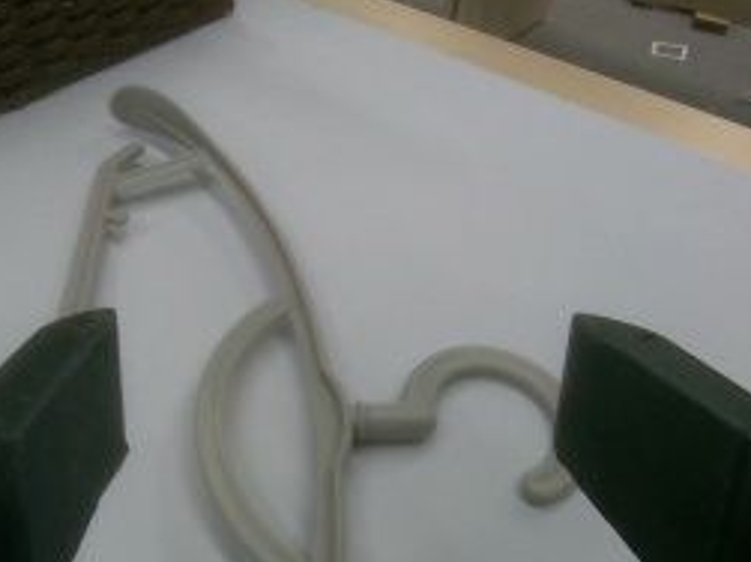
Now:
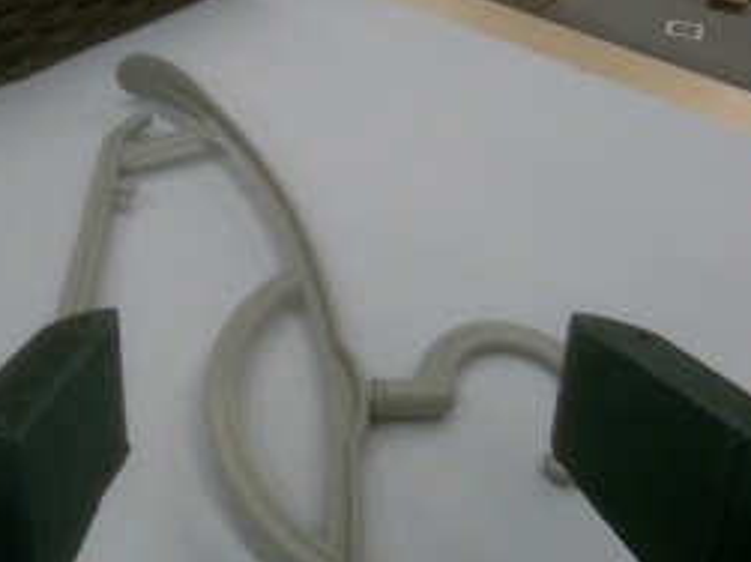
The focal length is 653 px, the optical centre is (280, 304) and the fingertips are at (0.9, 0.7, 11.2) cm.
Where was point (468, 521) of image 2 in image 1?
[448, 542]
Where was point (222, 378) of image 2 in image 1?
[211, 402]
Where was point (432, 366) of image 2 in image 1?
[413, 390]
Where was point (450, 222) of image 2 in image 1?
[432, 249]
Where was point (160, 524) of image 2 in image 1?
[149, 543]
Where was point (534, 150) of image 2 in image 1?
[514, 178]
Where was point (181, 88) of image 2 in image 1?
[171, 118]
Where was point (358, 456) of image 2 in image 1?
[341, 479]
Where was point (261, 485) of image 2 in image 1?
[247, 506]
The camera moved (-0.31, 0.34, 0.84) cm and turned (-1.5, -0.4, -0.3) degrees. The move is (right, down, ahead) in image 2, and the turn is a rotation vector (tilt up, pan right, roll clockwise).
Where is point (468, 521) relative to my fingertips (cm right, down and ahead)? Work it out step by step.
Match in image 1: (448, 542)
Lens distortion: small
Without the rotation = (448, 542) rotated by (1.5, 0.4, 0.3) degrees = (450, 524)
Shift in x = 450 - 468 = -18 px
Pixels from centre = 450 - 280 = 170 px
Depth = (focal length · move right - pixels from centre · move ahead) / shift = (653 · (-0.31) - 170 · 0.84) / (-18) = (-202.43 - 142.8) / (-18) = -345.23 / (-18) = 19.2 cm
Right of the camera = (x - centre x) · depth / focal length = (468 - 280) · 19.2 / 653 = 5.5 cm
Down from the camera = (y - centre y) · depth / focal length = (521 - 304) · 19.2 / 653 = 6.4 cm
From the fingertips = (right, down, depth) - fingertips = (5.5, 6.4, 19.2) - (0.9, 0.7, 11.2) = (4.6, 5.7, 8.0) cm
Would closing now pinch that exact spot? no
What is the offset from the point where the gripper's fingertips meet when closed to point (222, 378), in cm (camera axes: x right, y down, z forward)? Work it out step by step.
Match in image 1: (211, 402)
Lens distortion: small
Without the rotation = (211, 402) rotated by (1.5, 0.4, 0.3) degrees = (215, 384)
Shift in x = 215 - 222 = -7 px, too small to triangulate
Depth ≈ 21.6 cm
Right of the camera = (x - centre x) · depth / focal length = (222 - 280) · 21.6 / 653 = -1.9 cm
Down from the camera = (y - centre y) · depth / focal length = (378 - 304) · 21.6 / 653 = 2.4 cm
From the fingertips = (right, down, depth) - fingertips = (-1.9, 2.4, 21.6) - (0.9, 0.7, 11.2) = (-2.8, 1.7, 10.4) cm
Would closing now pinch that exact spot? no
